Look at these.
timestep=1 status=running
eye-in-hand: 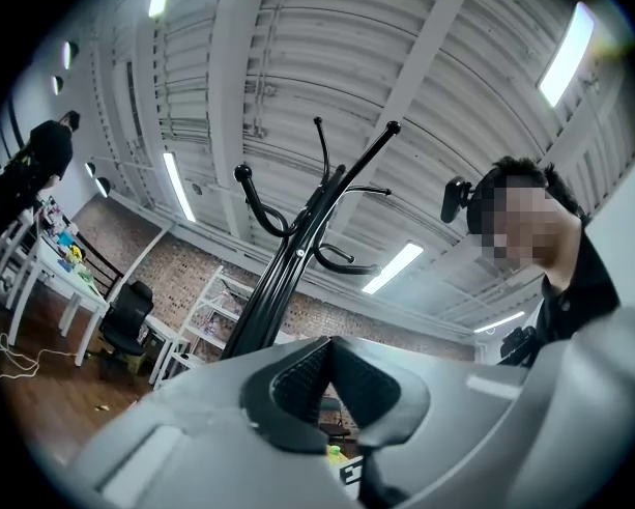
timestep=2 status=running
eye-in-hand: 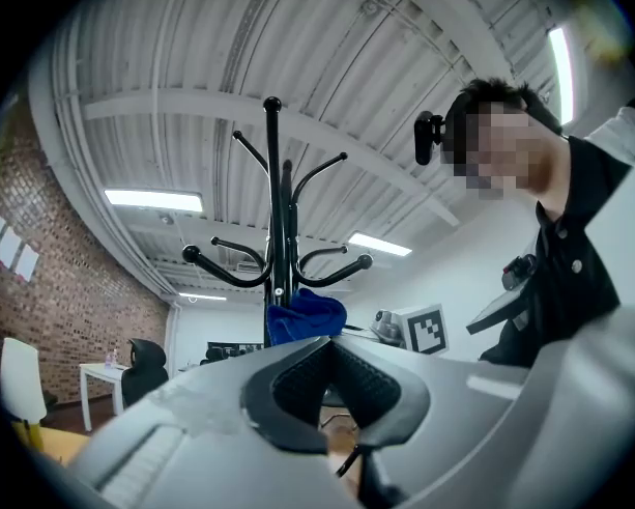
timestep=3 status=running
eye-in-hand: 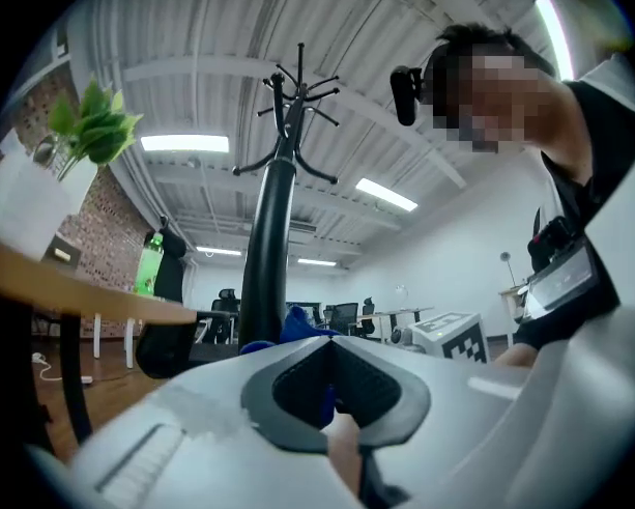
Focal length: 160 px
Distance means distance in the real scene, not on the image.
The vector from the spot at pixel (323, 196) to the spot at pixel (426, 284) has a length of 279 cm.
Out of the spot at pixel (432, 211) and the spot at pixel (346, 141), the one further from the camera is the spot at pixel (432, 211).
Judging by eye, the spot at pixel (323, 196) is 287 cm from the camera.
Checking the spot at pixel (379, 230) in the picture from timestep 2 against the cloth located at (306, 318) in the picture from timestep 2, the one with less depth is the cloth located at (306, 318) in the picture from timestep 2.
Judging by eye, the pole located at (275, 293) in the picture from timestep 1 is 18 cm from the camera.
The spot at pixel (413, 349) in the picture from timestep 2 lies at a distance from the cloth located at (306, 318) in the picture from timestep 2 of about 13 cm.
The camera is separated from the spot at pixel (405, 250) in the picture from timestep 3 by 343 cm.
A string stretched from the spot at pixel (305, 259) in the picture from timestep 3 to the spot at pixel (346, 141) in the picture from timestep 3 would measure 340 cm.
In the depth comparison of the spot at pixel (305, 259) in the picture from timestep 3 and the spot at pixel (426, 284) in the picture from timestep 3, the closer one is the spot at pixel (426, 284) in the picture from timestep 3.
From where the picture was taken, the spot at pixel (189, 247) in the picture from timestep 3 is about 392 cm away.
